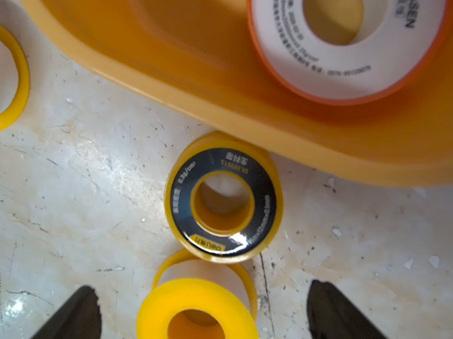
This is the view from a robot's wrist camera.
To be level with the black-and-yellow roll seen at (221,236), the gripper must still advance 0.040 m.
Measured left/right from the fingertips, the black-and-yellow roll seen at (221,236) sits 0.007 m to the right.
